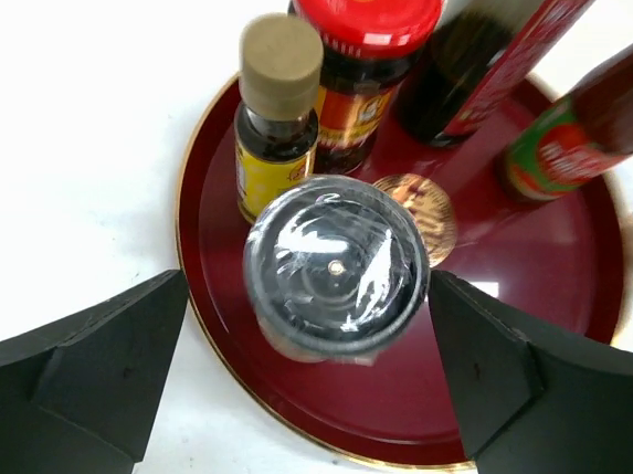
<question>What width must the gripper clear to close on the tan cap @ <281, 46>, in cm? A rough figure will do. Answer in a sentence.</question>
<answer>The tan cap @ <281, 46> is approximately 3 cm in width.</answer>
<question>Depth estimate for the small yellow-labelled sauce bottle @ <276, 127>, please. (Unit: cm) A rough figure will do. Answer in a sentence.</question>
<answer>The small yellow-labelled sauce bottle @ <276, 127> appears at a camera distance of 17 cm.</answer>
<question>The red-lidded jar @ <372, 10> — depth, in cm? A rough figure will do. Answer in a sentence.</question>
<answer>The distance from the camera to the red-lidded jar @ <372, 10> is 18 cm.</answer>
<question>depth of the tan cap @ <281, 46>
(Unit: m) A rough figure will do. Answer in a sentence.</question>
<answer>Measured from the camera, the tan cap @ <281, 46> is 0.14 m away.</answer>
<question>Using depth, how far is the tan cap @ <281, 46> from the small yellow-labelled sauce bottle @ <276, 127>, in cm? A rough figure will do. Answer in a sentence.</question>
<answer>Going straight from the tan cap @ <281, 46> to the small yellow-labelled sauce bottle @ <276, 127> covers 3 cm.</answer>
